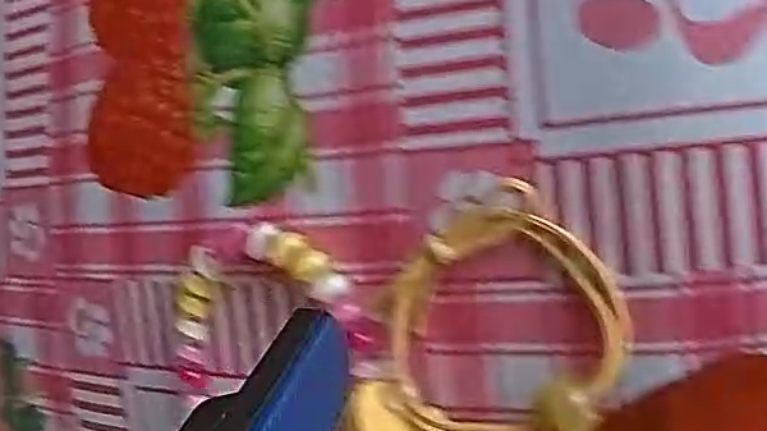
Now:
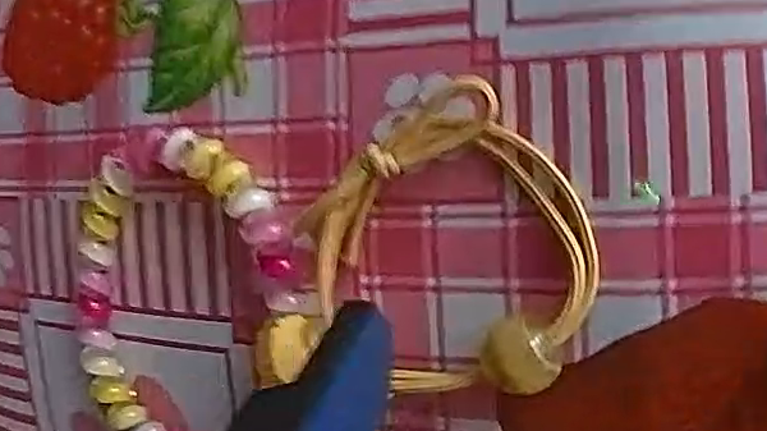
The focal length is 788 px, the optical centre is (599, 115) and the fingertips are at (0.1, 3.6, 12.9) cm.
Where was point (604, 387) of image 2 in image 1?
out of view
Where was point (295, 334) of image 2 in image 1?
[377, 397]
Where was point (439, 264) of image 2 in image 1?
[493, 332]
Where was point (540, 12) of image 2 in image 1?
[568, 116]
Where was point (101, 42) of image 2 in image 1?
[181, 144]
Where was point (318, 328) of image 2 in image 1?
[393, 390]
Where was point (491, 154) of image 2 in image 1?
[533, 240]
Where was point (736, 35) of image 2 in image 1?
[738, 131]
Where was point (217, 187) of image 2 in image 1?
[299, 273]
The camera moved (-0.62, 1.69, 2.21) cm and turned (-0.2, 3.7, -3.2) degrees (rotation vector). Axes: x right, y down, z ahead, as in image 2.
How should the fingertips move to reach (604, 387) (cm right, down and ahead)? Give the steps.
Same point in image 1: out of view, so can't triangulate
Depth ≈ 12.9 cm
Right of the camera = (x − centre x) × depth ÷ focal length = (604 − 599) × 12.9 ÷ 788 = 0.1 cm
Down from the camera = (y − centre y) × depth ÷ focal length = (387 − 115) × 12.9 ÷ 788 = 4.5 cm
From the fingertips = (right, down, depth) − fingertips = (0.1, 4.5, 12.9) − (0.1, 3.6, 12.9) = (0.0, 0.9, 0.0) cm
Between the fingers? yes
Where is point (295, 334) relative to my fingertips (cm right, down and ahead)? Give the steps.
Same point in image 1: (377, 397)
Lens distortion: too large to triangulate
Depth ≈ 12.7 cm
Right of the camera ≈ -5.3 cm
Down from the camera ≈ 3.8 cm
From the fingertips = (right, down, depth) − fingertips = (-5.3, 3.8, 12.7) − (0.1, 3.6, 12.9) = (-5.4, 0.2, -0.2) cm
Between the fingers? no
